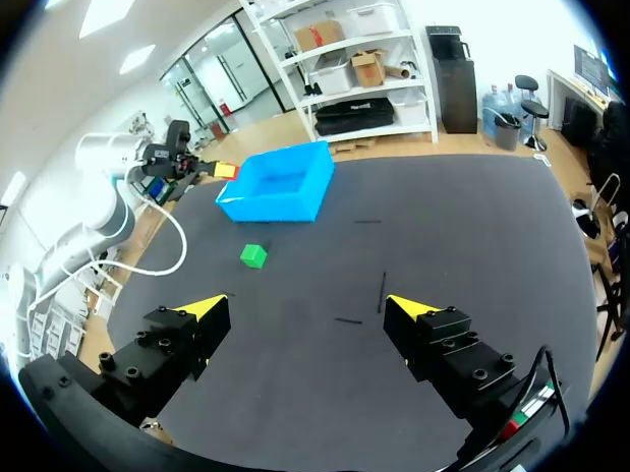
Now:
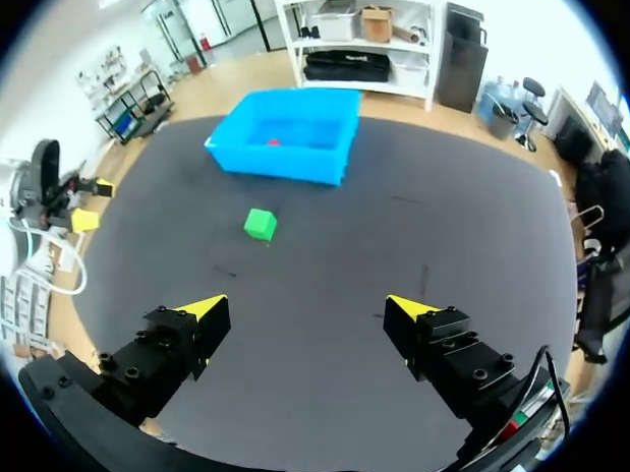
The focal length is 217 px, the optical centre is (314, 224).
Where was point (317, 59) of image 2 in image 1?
[325, 114]
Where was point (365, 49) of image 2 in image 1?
[366, 95]
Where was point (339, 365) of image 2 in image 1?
[307, 366]
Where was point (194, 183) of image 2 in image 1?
[212, 232]
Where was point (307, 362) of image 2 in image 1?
[281, 362]
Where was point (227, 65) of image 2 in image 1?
[248, 129]
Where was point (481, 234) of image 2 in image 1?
[451, 236]
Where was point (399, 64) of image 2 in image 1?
[399, 103]
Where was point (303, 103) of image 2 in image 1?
[290, 158]
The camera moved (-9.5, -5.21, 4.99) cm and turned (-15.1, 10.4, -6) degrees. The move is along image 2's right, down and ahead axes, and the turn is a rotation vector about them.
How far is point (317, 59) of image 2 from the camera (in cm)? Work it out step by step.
Match in image 1: (325, 114)
Lens distortion: too large to triangulate
Estimated depth ≈ 143.1 cm
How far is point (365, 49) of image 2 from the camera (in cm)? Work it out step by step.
Match in image 1: (366, 95)
Lens distortion: too large to triangulate
Estimated depth ≈ 141.0 cm
